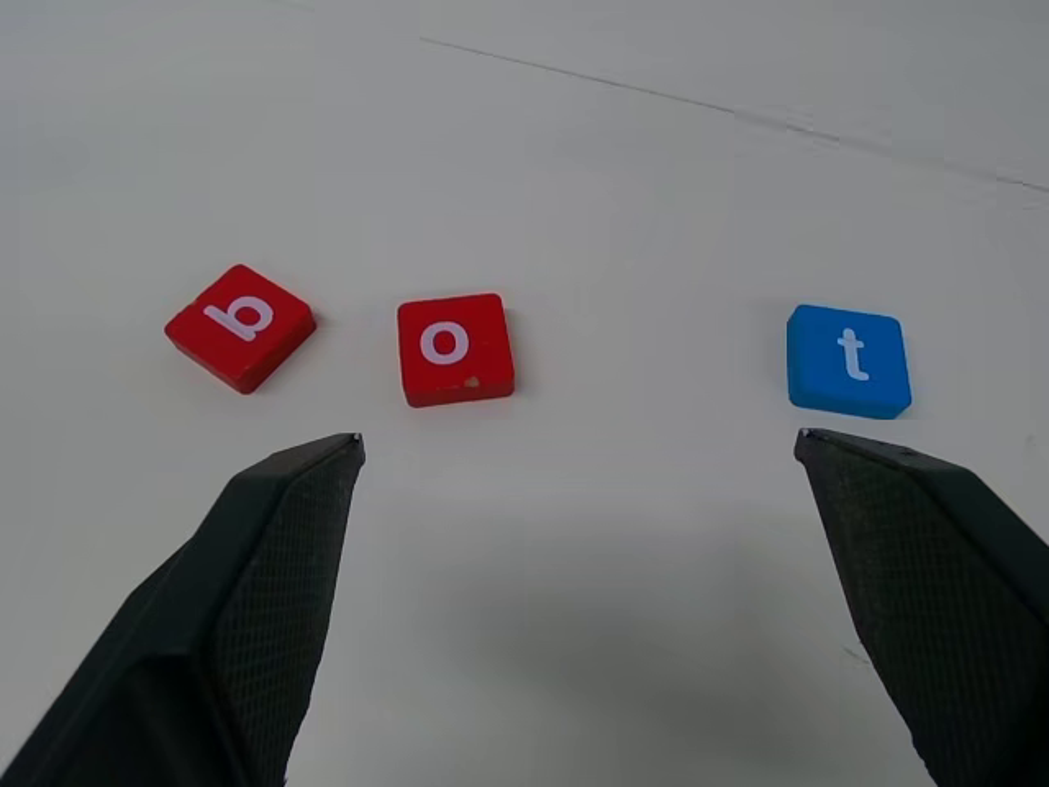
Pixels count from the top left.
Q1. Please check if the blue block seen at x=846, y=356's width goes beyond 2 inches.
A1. no

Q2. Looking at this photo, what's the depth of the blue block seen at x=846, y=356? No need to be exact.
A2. 7 inches

